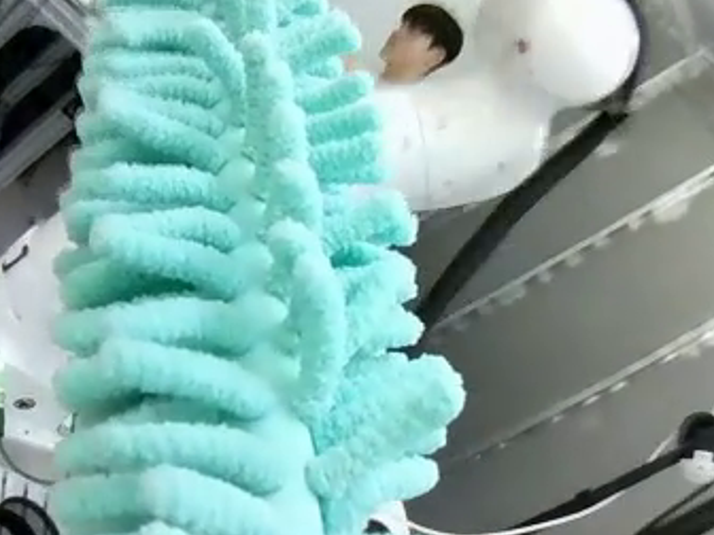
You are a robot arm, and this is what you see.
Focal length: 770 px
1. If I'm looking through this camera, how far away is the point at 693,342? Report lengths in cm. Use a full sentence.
The depth of the point at 693,342 is 206.6 cm.
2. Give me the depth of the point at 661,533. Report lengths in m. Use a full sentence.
The point at 661,533 sits 0.368 m from the camera.
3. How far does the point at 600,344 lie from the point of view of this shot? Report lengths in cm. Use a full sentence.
The estimated depth of the point at 600,344 from the camera is 217.2 cm.
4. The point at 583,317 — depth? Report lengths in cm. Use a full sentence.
The point at 583,317 appears at a camera distance of 223.1 cm.
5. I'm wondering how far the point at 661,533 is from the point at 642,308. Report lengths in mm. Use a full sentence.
Measured point to point, the point at 642,308 and the point at 661,533 are 1929 mm apart.
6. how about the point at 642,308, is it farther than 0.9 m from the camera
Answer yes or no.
Yes
